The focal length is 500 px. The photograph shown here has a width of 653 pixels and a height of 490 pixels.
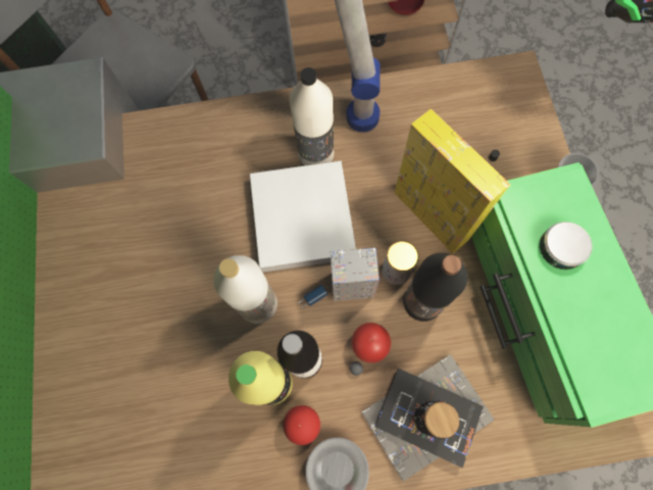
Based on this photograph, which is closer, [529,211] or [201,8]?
[529,211]

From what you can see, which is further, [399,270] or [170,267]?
[170,267]

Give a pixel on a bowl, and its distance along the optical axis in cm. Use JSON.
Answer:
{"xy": [337, 467], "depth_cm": 101.5}

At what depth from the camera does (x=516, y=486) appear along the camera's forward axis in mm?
1707

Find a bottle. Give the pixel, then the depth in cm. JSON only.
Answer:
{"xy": [435, 286], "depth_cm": 86.7}

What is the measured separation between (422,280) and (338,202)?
13.53 inches

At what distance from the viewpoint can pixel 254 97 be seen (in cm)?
129.4

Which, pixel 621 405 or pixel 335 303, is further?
pixel 335 303

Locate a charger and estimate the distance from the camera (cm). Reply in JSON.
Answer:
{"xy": [314, 295], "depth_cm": 110.1}

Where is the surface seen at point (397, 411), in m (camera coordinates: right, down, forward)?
(0.144, 0.339, 1.017)

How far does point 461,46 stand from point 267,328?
174.7 cm

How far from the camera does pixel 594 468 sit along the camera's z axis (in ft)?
5.634

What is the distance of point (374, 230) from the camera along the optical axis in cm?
117.3

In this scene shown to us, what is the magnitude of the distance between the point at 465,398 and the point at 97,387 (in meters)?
0.780

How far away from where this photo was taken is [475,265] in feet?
3.739

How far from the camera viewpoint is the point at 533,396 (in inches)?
40.36

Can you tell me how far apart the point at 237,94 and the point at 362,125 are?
1.169 m

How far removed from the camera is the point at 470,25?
229.9 cm

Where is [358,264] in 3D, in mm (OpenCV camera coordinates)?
(63, 39, 976)

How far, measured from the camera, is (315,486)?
989mm
